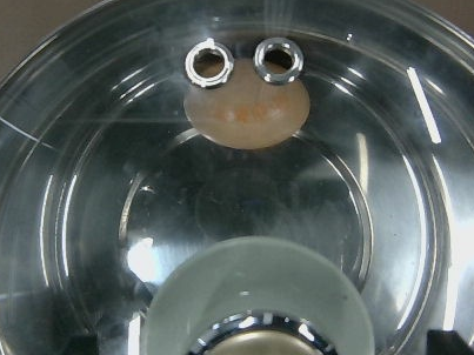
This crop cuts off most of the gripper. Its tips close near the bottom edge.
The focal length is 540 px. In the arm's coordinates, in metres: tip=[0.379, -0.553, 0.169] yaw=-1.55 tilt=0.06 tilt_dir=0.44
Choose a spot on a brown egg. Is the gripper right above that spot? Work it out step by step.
Brown egg: pixel (251, 113)
Going straight down, the gripper lands at: (259, 348)
Error right in the image ≈ 0.001 m
Error up in the image ≈ 0.071 m
Image right, in the arm's axes = (cos(yaw), sin(yaw)) = (cos(-1.55), sin(-1.55)) = (0.021, -1.000)
Image up, in the arm's axes = (-sin(yaw), cos(yaw)) = (1.000, 0.021)
Move = error right · image right + error up · image up = 0.001 · (0.021, -1.000) + 0.071 · (1.000, 0.021) = (0.071, 0.000) m
Goal = tip + move = (0.379, -0.553) + (0.071, 0.000) = (0.450, -0.553) m
Distance to move = √(0.071² + 0.000²) = 0.071 m
Lined up (within 0.02 m)? 0.071 ≥ 0.02, so no
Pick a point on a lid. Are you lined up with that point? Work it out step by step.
Lid: pixel (418, 171)
Going straight down, the gripper lands at: (259, 348)
Error right in the image ≈ 0.080 m
Error up in the image ≈ 0.042 m
Image right, in the arm's axes = (cos(yaw), sin(yaw)) = (cos(-1.55), sin(-1.55)) = (0.021, -1.000)
Image up, in the arm's axes = (-sin(yaw), cos(yaw)) = (1.000, 0.021)
Move = error right · image right + error up · image up = 0.080 · (0.021, -1.000) + 0.042 · (1.000, 0.021) = (0.044, -0.079) m
Goal = tip + move = (0.379, -0.553) + (0.044, -0.079) = (0.423, -0.632) m
Distance to move = √(0.044² + (-0.079)²) = 0.090 m
Lined up (within 0.02 m)? 0.090 ≥ 0.02, so no
